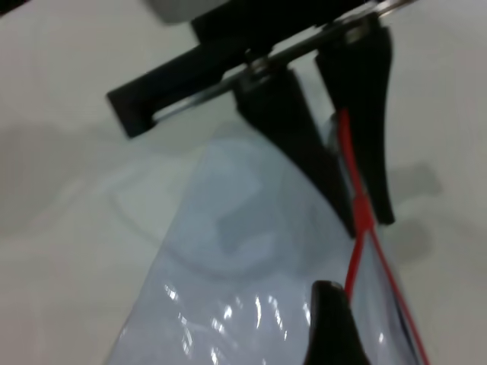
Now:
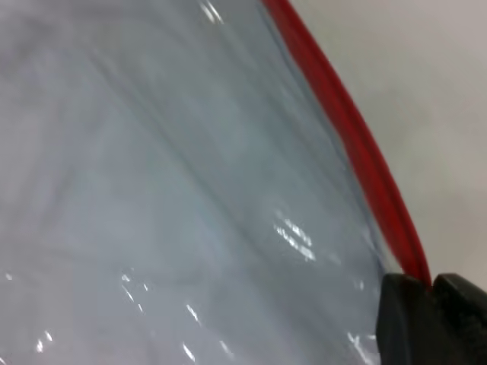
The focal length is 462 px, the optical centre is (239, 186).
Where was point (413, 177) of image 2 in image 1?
out of view
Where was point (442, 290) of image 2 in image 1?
on the gripper
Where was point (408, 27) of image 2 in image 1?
out of view
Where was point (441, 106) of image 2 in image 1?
out of view
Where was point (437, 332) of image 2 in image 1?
on the gripper
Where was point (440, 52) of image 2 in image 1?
out of view
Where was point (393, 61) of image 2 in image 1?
out of view
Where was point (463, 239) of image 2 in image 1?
out of view
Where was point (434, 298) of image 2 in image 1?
on the gripper
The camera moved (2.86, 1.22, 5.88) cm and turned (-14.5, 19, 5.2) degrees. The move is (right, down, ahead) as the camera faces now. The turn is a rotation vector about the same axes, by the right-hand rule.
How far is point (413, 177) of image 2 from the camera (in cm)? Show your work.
Same point in image 1: out of view, so can't triangulate
Depth ≈ 26.0 cm
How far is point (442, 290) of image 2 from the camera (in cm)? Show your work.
Same point in image 1: it moves with the camera, so can't triangulate
Depth ≈ 11.5 cm
